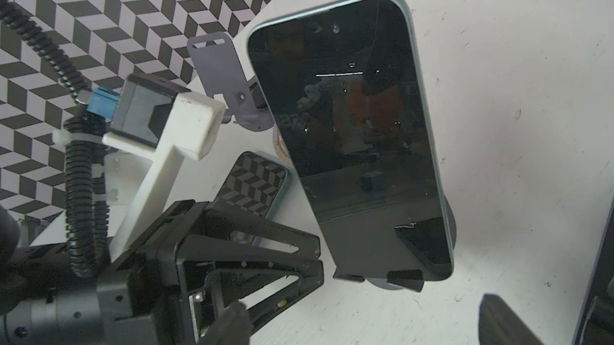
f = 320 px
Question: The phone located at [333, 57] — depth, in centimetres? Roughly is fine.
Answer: 13 cm

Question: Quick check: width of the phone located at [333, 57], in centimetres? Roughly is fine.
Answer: 7 cm

